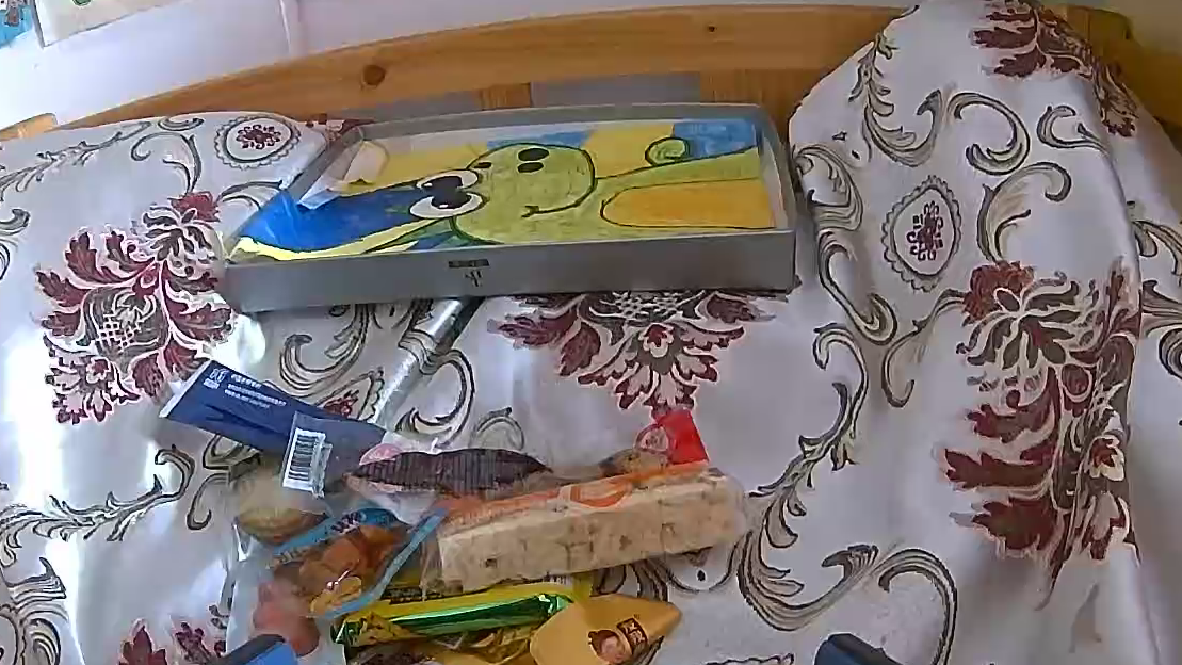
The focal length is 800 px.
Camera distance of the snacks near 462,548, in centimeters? 31.1 centimeters
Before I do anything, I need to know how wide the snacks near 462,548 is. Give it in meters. 0.037 meters
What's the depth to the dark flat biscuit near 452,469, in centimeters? 36.0 centimeters
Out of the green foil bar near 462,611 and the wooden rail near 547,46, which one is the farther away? The wooden rail
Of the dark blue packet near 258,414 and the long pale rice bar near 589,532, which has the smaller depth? The long pale rice bar
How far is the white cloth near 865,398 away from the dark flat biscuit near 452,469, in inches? 8.1 inches
